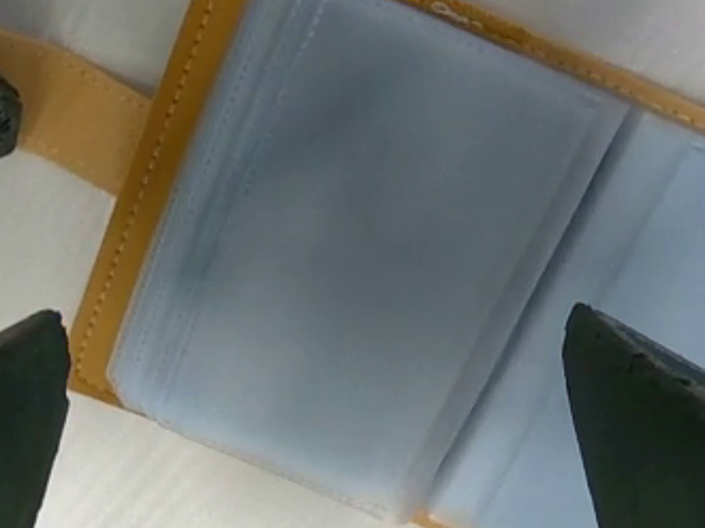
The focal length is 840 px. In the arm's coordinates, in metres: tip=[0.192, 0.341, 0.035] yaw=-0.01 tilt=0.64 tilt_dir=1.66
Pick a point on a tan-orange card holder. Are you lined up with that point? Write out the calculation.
Tan-orange card holder: pixel (233, 191)
Going straight down, the gripper lands at: (324, 302)
Error right in the image: about -0.017 m
Error up in the image: about 0.022 m
Image right, in the arm's axes = (cos(yaw), sin(yaw)) = (cos(-0.01), sin(-0.01)) = (1.000, -0.010)
Image up, in the arm's axes = (-sin(yaw), cos(yaw)) = (0.010, 1.000)
Move = error right * image right + error up * image up = -0.017 * (1.000, -0.010) + 0.022 * (0.010, 1.000) = (-0.017, 0.022) m
New position = tip + move = (0.192, 0.341) + (-0.017, 0.022) = (0.175, 0.363) m
Distance to move = sqrt((-0.017)^2 + 0.022^2) = 0.028 m
Lined up (within 0.02 m)? 0.028 >= 0.02, so no
